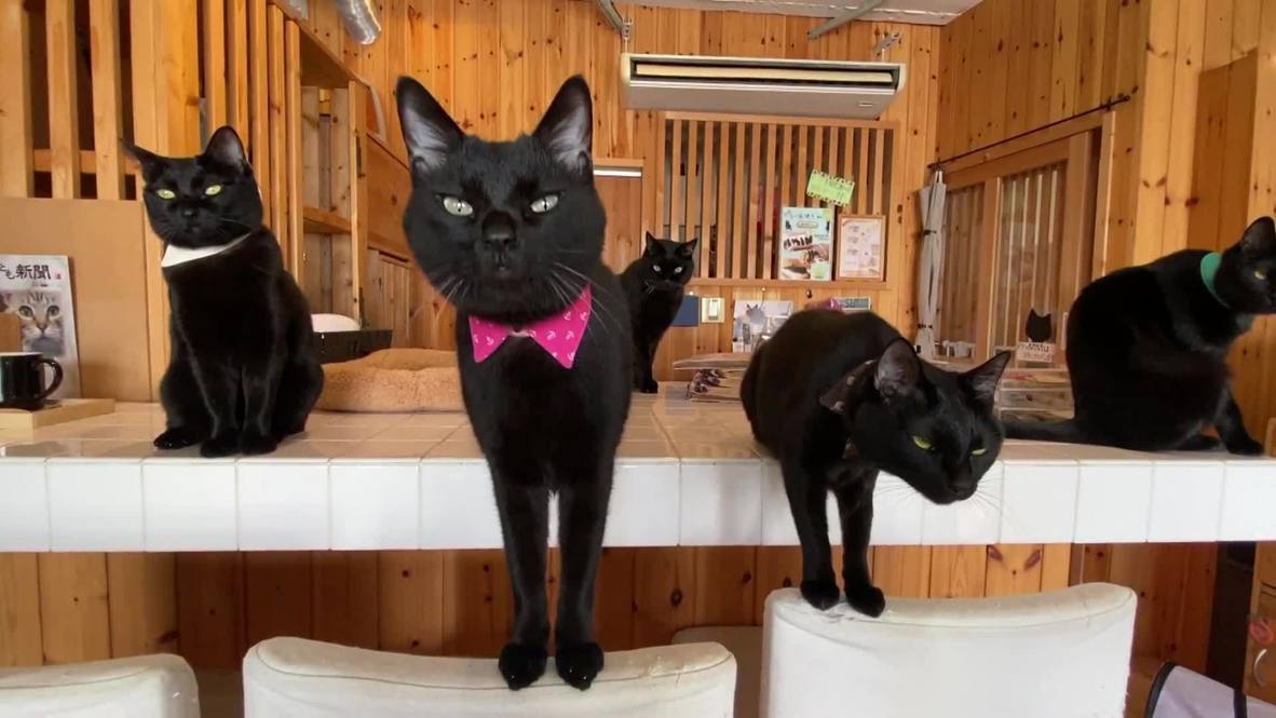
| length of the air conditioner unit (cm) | 115 |
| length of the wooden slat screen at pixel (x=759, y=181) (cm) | 113 |
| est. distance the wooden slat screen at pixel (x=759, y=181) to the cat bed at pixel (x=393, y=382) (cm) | 256 |
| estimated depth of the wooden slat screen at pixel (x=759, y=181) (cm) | 370 |
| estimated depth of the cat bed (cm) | 151 |
